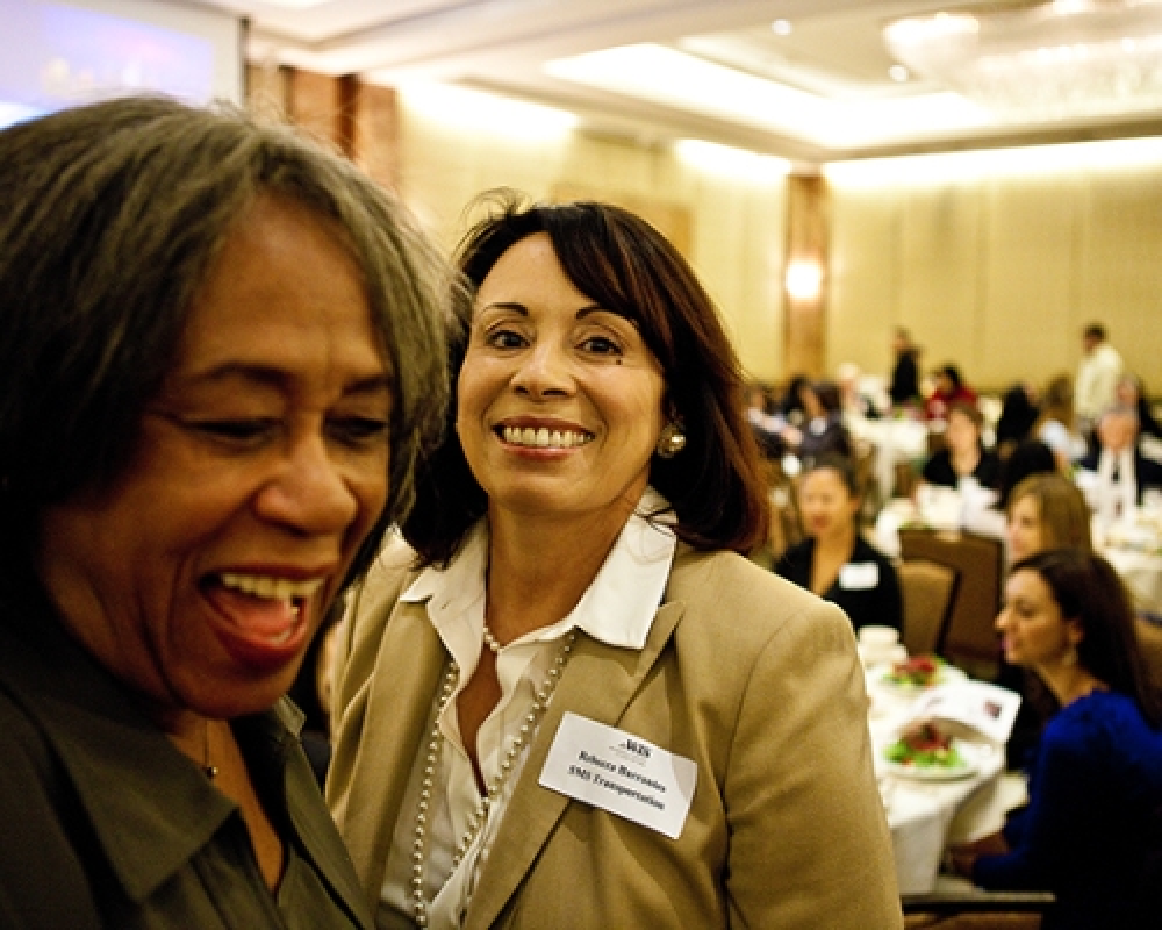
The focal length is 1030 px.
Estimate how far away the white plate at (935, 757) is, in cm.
289.5
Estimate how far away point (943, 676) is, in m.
3.71
